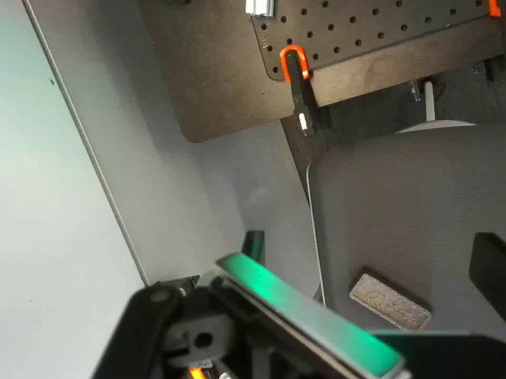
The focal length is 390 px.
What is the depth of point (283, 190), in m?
1.111
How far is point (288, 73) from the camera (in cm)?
56.7
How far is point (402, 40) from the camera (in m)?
0.525
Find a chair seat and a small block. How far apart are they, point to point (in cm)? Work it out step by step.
Chair seat: pixel (464, 200), depth ≈ 56.9 cm
Small block: pixel (392, 301), depth ≈ 61.2 cm
Offset in the image plane ≈ 18.8 cm
Depth offset = 61.2 − 56.9 = 4.3 cm
Straight-line distance = √(offset in the image plane² + depth offset²) = √(18.8² + 4.3²) = 19.3 cm
